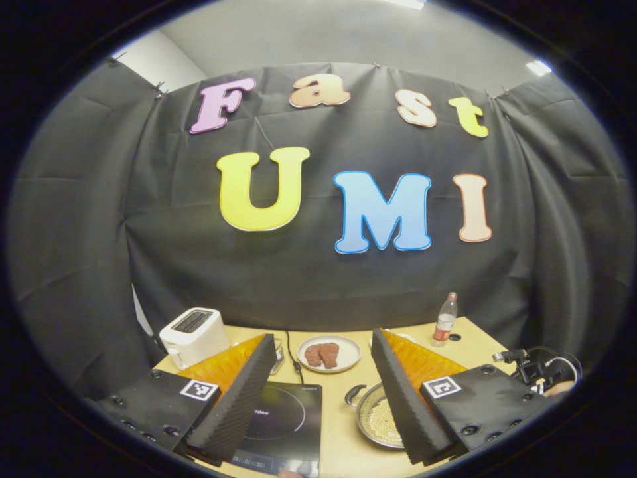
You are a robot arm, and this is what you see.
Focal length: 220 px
[request] How far is the spot at pixel (467,251) from the spot at pixel (317,299)?
A: 67.9 cm
B: 10.6 cm
C: 19.7 cm
D: 36.6 cm
[reply] A
[request] From the camera's point of view, is the spot at pixel (467,251) or the spot at pixel (300,350) farther away?
A: the spot at pixel (300,350)
B: the spot at pixel (467,251)
[reply] B
[request] camera to the spot at pixel (317,299) distance pls
A: 120.3 cm
B: 80.3 cm
[reply] B
[request] How far from the camera would you say the spot at pixel (300,236) is?
A: 41.4 cm
B: 142.3 cm
C: 76.7 cm
[reply] C
